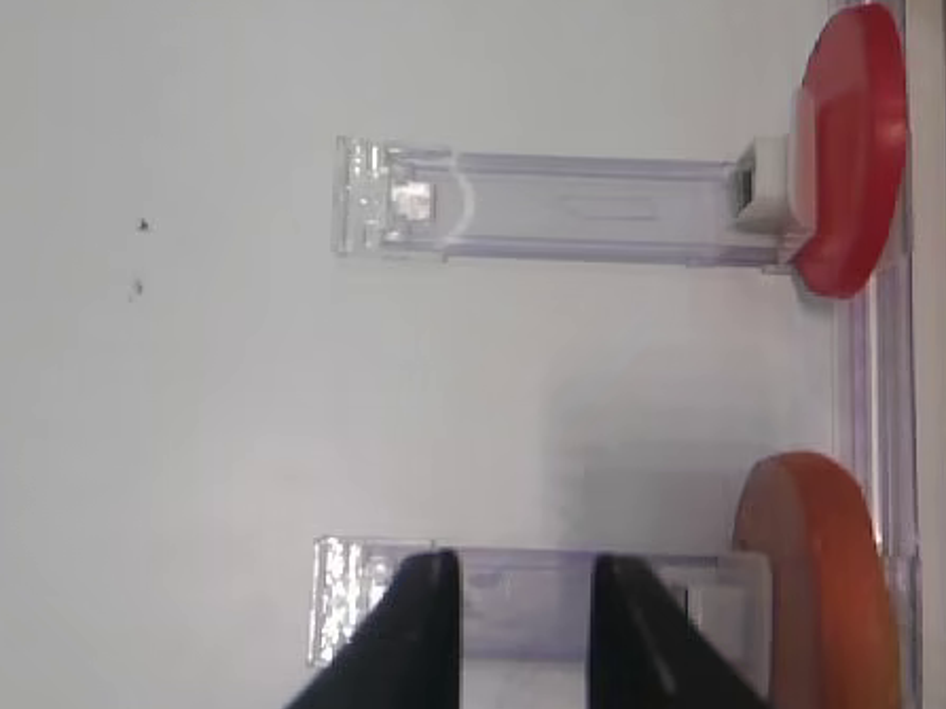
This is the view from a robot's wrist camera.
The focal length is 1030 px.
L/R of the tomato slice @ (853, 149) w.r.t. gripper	right
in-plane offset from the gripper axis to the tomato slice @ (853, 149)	right: 0.091 m, up: 0.020 m
